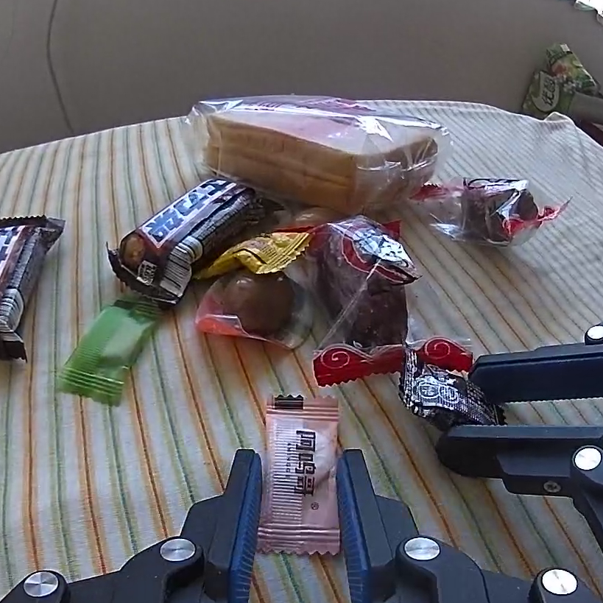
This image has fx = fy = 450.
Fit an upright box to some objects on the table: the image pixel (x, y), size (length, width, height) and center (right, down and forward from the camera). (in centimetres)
round brown candy: [262, 305], [2.5, 1.7, 1.6], [-1.6, 0.2, 16.1] cm

